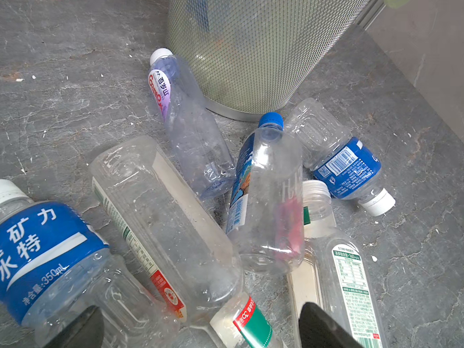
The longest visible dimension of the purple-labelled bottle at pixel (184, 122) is 18.3 cm.
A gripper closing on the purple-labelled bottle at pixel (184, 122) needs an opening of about 5.1 cm.
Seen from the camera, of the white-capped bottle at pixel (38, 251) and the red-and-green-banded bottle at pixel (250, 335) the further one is the red-and-green-banded bottle.
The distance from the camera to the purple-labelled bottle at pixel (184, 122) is 23.0 cm.
